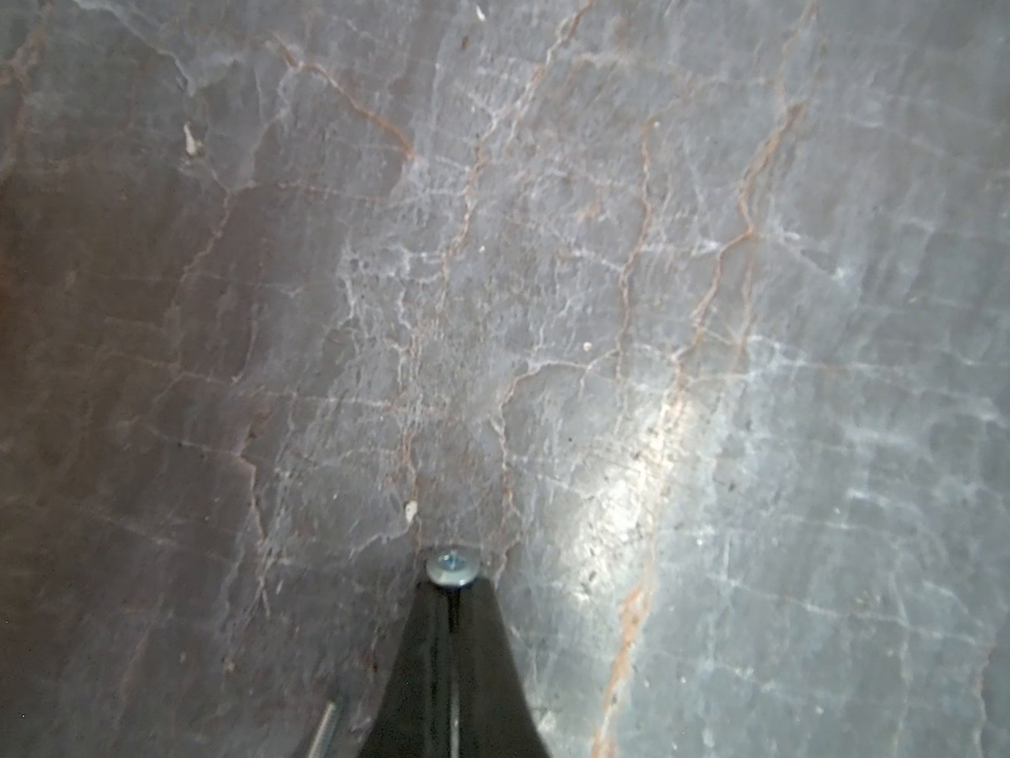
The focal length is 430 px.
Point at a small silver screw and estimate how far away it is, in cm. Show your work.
Location: (451, 568)
Opposite edges: (424, 569), (480, 565)
Apparent size = √((480 − 424)² + (569 − 565)²) = 56 px
Actual size ≈ 1.3 cm
Depth = focal length × actual size ÷ apparent size = 430 × 1.3 ÷ 56 = 10.0 cm
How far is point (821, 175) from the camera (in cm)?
10.0
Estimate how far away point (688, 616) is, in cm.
9.8
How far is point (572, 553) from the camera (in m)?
0.098
